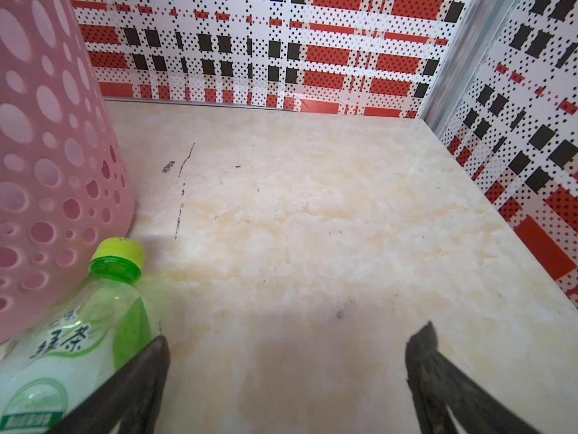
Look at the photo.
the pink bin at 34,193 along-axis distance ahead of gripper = 5.1 centimeters.
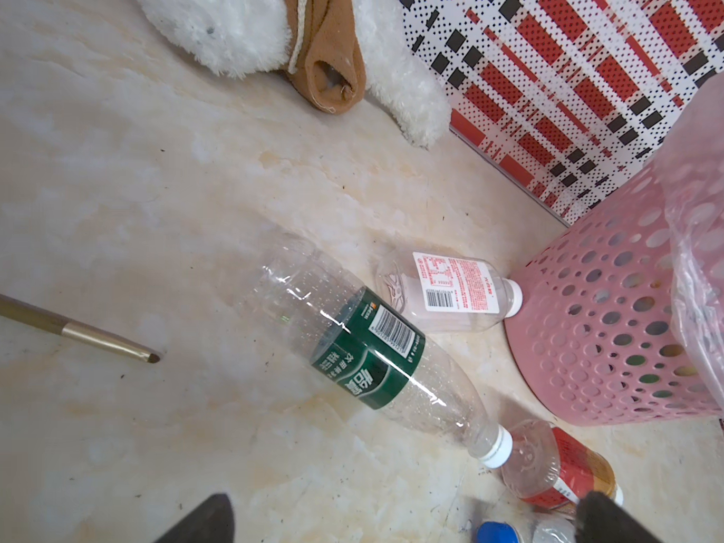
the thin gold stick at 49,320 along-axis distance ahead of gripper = 10.0 centimeters.
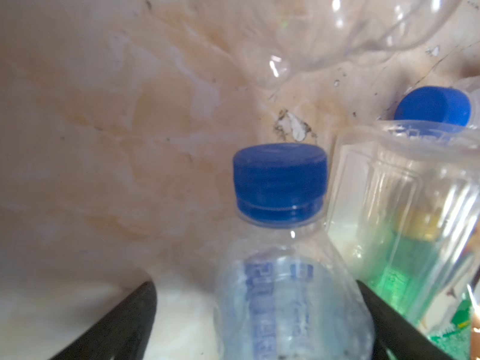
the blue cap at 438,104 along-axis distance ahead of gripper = 5.8 centimeters.
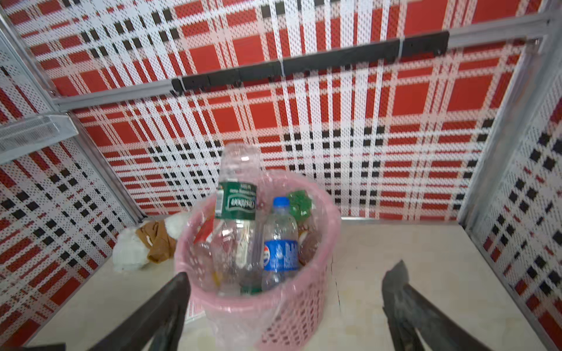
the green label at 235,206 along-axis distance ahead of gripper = 18.2 centimeters.
